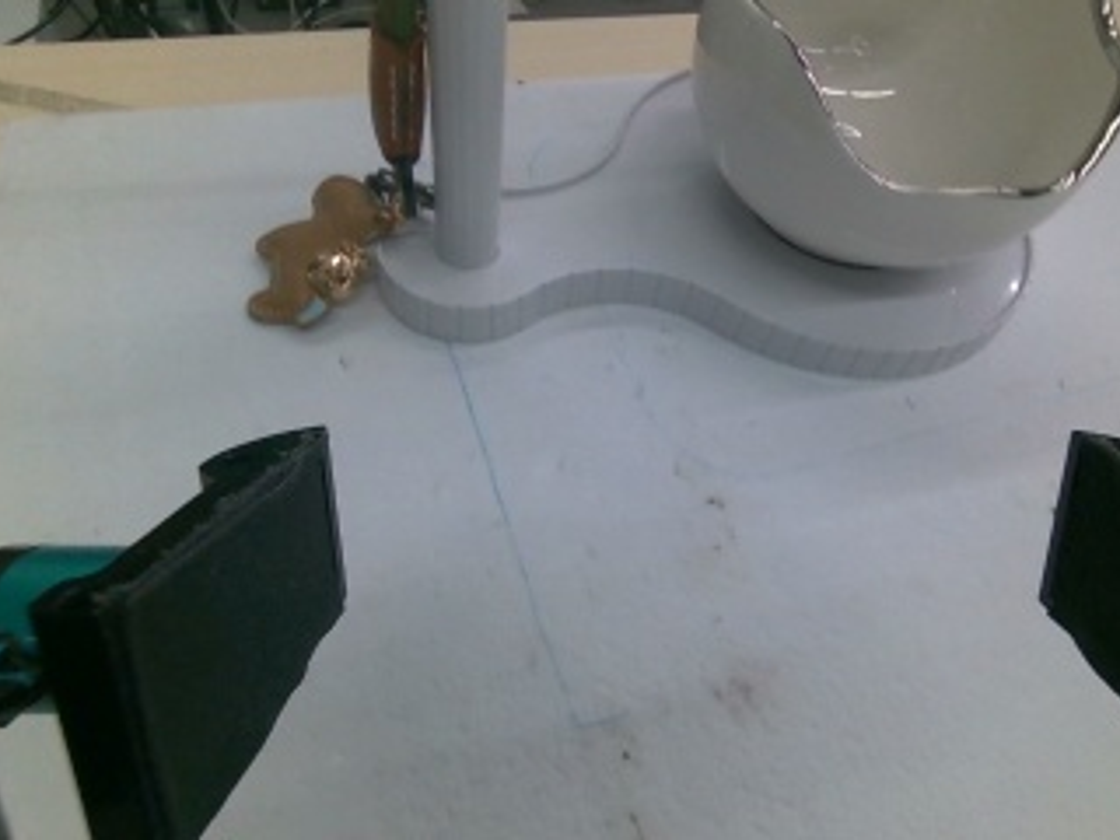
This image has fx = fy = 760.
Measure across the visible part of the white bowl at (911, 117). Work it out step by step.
Real size ≈ 12.2 cm
Opposite edges: (705, 133), (1114, 133)
Apparent size = 1114 - 705 = 409 px
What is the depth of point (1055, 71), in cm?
25.0
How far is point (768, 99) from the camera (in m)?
0.215
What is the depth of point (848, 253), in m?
0.242
